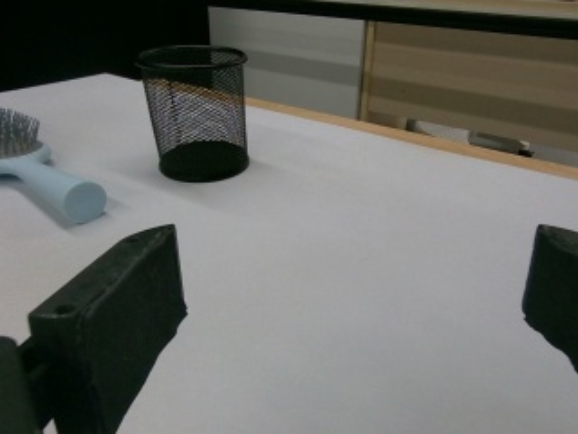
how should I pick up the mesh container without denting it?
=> Open the gripper wide enough and close gently around the sides, since the thin mesh could bend under a hard squeeze.
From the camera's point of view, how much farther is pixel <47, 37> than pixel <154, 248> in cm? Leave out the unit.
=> 87.6
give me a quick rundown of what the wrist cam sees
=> A white tabletop with an empty mesh holder standing toward the back and a hairbrush partly cut off at the left edge. The two gripper fingers are in the foreground, open with nothing between them. Behind the table there are some panels and a dark area at the upper left.
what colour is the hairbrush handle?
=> The handle is light blue.
